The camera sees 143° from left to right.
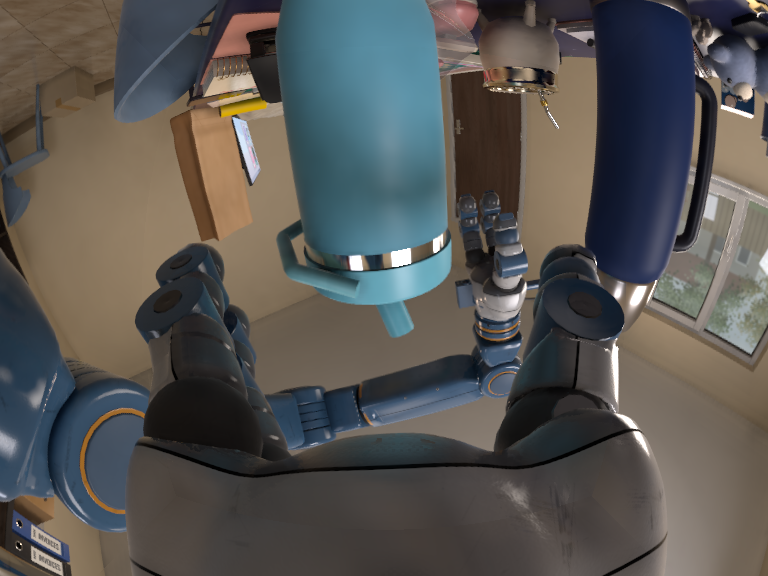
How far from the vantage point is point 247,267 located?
2717mm

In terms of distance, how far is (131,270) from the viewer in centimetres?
202.0

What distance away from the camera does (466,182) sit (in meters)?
2.948

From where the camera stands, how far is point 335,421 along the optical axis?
1.380 feet

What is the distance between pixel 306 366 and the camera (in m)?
2.366

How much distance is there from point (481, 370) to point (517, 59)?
14.88 inches

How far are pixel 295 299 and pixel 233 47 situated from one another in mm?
3034

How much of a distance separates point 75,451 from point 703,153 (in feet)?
1.616

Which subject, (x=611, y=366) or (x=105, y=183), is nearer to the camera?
(x=611, y=366)

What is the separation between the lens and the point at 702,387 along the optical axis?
4.711ft

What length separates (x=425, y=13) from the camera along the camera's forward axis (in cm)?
9.2

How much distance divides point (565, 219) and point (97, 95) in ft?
12.907

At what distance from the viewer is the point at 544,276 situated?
99 mm

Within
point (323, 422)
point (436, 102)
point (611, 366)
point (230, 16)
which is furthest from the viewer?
point (323, 422)

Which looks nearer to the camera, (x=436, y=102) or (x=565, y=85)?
(x=436, y=102)

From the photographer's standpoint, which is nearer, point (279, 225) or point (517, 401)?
point (517, 401)

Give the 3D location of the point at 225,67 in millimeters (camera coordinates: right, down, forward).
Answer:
(-216, -300, 304)

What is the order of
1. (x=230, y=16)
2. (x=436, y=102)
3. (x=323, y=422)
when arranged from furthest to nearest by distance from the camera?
(x=323, y=422), (x=230, y=16), (x=436, y=102)

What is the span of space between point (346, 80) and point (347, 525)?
0.123 metres

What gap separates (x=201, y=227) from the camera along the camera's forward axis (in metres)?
0.829

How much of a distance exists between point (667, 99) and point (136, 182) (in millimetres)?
2852

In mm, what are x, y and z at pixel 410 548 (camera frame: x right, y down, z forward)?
(3, 26, 23)

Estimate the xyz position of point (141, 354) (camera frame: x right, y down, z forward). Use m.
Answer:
(-2.349, 0.644, 2.288)
